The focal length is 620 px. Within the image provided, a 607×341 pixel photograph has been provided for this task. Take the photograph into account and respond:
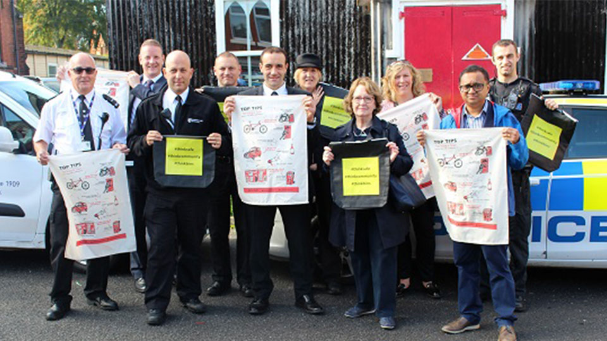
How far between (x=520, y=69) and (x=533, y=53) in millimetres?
336

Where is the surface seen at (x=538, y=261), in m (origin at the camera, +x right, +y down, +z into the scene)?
(1.93, 0.75, 5.08)

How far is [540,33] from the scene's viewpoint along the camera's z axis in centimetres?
1033

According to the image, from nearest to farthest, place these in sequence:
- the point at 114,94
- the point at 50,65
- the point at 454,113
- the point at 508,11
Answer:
the point at 454,113 → the point at 114,94 → the point at 508,11 → the point at 50,65

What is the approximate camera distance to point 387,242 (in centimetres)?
445

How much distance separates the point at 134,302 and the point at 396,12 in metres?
5.75

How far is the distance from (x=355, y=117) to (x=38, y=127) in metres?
2.48

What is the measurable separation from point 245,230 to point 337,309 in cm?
101

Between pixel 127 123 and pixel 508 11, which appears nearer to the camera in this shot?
pixel 127 123

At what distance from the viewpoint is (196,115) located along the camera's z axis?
473 cm

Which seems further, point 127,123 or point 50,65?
point 50,65

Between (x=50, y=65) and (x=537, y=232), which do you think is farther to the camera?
(x=50, y=65)

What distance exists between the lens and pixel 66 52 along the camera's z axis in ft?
141

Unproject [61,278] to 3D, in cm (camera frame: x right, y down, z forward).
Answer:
(-190, 85, 485)

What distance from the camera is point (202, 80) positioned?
11.5 metres

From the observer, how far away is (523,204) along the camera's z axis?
15.4ft

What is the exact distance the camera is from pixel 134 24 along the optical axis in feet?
37.4

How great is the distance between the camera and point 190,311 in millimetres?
4945

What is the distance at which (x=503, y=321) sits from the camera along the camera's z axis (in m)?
4.23

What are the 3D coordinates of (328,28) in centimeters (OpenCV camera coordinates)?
(44, -252, 1094)

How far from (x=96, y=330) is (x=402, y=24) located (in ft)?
20.5

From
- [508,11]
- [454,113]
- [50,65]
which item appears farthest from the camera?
[50,65]

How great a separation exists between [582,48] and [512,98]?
21.4ft
